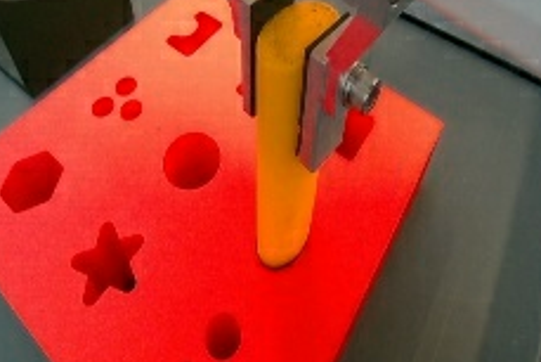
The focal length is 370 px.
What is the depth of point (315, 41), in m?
0.126
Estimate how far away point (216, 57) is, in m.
0.276
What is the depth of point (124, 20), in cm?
37.7
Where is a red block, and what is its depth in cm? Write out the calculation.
Position in the image: (133, 261)
Edge pixels: (1, 138), (346, 334)
Size in pixels = √((346 − 1)² + (334 − 138)²) = 397 px
Physical size ≈ 23.0 cm
Distance = focal length × physical size / size in pixels = 370 × 23.0 / 397 = 21.4 cm
